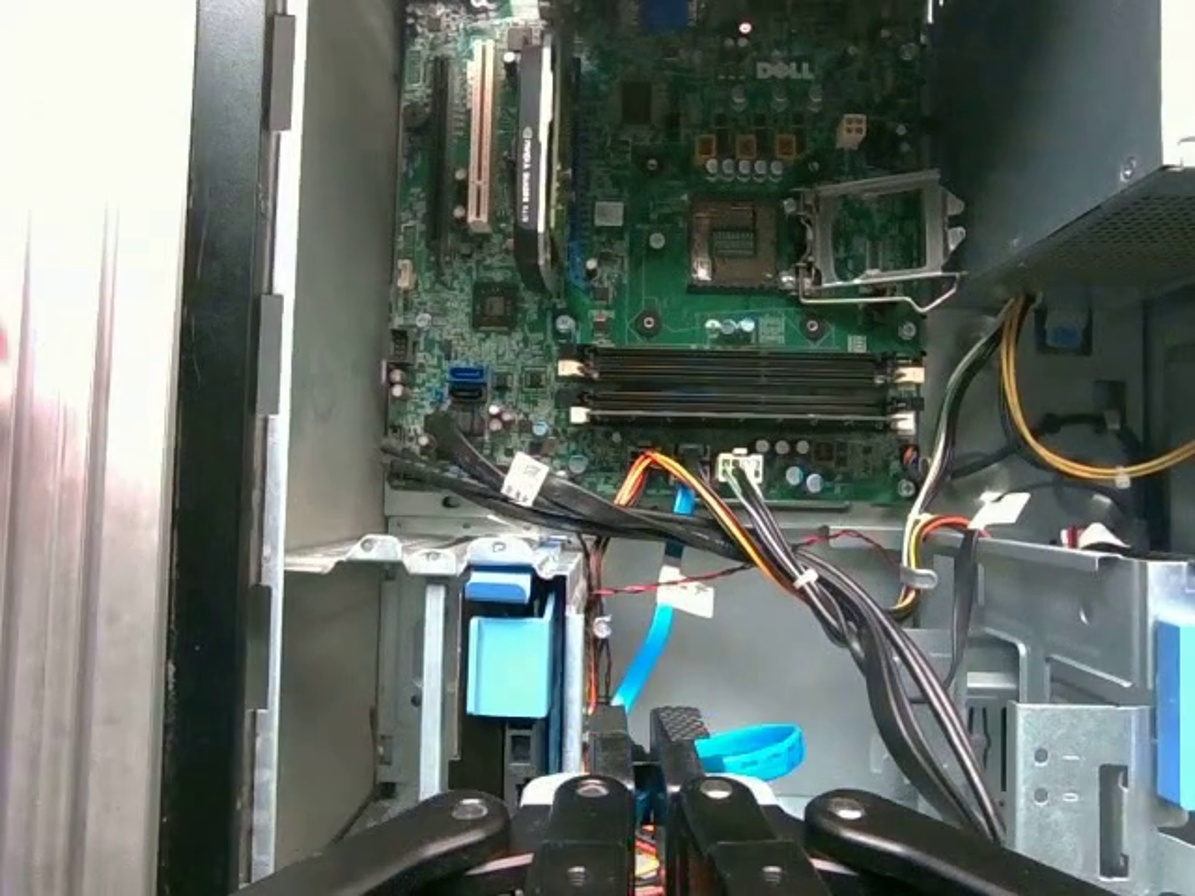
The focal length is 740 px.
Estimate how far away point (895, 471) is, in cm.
33.5
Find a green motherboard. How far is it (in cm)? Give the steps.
Position in the image: (731, 204)
Edge pixels: (397, 230), (925, 255)
Span in pixels = √((925 − 397)² + (255 − 230)²) = 529 px
Actual span ≈ 23.9 cm
Depth = focal length × actual span ÷ span in pixels = 740 × 23.9 ÷ 529 = 33.4 cm
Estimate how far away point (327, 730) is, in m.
0.286
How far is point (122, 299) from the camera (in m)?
0.371
